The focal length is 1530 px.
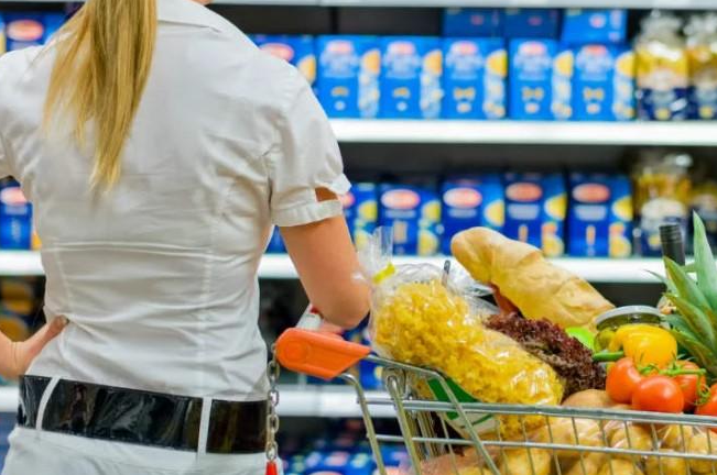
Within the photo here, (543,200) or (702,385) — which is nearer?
(702,385)

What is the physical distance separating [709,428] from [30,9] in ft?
9.12

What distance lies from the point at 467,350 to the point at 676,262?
40 cm

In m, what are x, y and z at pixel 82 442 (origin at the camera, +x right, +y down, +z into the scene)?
(-0.28, 0.21, 1.62)

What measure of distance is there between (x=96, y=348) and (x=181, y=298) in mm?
103

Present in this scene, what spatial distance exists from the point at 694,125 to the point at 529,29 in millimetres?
454

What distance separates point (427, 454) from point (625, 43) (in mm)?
2276

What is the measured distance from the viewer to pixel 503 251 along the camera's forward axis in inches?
74.9

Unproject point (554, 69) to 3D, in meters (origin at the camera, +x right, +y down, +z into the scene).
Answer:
(0.44, -0.38, 3.43)

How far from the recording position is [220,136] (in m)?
1.57

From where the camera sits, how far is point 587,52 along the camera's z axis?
343 centimetres

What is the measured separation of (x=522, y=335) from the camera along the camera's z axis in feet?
5.42

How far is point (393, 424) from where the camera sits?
147 inches

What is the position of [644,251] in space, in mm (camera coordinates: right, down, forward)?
(665, 33, 3519)

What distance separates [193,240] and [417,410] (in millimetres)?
303

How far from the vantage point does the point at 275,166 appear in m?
1.59

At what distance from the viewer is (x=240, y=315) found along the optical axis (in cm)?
165

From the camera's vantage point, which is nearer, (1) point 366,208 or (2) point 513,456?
(2) point 513,456

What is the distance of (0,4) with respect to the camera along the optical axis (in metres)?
4.01

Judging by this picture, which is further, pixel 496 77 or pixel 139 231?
pixel 496 77

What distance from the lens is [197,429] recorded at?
1620 mm
